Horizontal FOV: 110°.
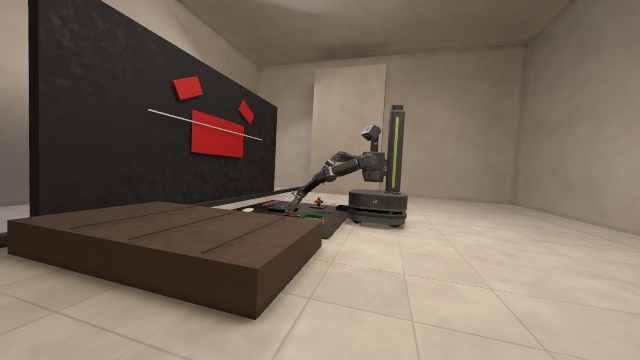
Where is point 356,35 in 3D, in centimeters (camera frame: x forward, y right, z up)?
(356.0, 57.6, 228.0)

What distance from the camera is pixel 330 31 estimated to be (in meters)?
3.49

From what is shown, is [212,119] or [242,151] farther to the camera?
[242,151]

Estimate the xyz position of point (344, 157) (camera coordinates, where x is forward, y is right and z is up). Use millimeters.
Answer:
(2150, 233, 214)

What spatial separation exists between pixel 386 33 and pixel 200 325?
13.540ft

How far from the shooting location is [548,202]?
9.397ft

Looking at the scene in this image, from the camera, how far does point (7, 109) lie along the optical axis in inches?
67.93

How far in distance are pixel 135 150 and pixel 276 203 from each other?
4.305 ft

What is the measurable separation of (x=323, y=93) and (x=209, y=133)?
2.39 meters

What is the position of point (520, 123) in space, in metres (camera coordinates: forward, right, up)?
(3.584, 3.185, 0.898)

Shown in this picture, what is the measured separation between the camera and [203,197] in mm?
2086

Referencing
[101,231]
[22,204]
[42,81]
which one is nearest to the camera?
[101,231]

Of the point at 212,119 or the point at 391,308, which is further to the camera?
the point at 212,119

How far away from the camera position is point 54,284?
716 mm

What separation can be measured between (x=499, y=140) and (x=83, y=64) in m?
4.86

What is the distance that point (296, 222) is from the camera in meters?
1.12

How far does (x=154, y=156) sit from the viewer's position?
162.3cm

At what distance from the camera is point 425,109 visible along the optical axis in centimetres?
396.6

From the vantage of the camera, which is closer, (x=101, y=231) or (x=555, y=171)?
(x=101, y=231)

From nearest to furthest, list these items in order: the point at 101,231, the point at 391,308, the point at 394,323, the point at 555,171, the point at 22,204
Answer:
the point at 394,323 → the point at 391,308 → the point at 101,231 → the point at 22,204 → the point at 555,171

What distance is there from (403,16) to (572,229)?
3.07 meters

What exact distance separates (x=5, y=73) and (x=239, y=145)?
173.6cm

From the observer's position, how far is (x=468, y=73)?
148.26 inches
